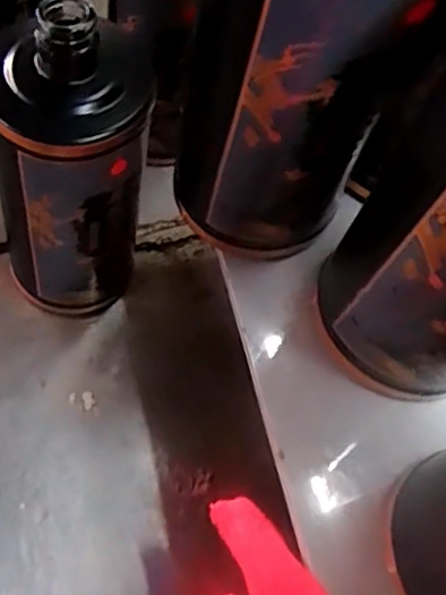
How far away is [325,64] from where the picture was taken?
8.11 inches

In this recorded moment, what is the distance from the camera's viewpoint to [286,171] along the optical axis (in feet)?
0.843

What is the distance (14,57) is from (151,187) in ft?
0.650

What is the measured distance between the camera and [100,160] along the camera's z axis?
0.286 metres

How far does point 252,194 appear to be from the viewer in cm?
27.4

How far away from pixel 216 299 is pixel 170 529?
0.483 ft

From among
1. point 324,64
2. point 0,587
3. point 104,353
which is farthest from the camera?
point 104,353

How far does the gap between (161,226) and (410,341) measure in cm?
23.8

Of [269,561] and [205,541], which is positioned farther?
[205,541]

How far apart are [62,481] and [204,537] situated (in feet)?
0.279

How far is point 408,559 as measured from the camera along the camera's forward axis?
0.825 feet

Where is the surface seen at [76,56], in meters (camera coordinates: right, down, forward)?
(-0.063, -0.102, 0.269)

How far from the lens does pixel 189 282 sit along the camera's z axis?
17.30 inches

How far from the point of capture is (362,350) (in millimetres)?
279

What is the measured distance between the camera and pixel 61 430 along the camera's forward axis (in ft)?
1.242

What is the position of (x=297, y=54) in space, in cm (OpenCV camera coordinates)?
(2.2, -7.5, 20.5)

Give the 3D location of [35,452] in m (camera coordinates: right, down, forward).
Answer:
(-0.109, 0.090, 0.369)

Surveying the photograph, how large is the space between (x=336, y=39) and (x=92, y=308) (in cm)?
25.7

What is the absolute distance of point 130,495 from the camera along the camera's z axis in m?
0.368

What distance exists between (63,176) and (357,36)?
5.76 inches

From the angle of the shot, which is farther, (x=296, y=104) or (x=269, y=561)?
(x=269, y=561)

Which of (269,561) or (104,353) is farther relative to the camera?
(104,353)

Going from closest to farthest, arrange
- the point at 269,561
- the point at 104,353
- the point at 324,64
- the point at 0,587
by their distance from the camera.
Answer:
the point at 324,64 < the point at 269,561 < the point at 0,587 < the point at 104,353
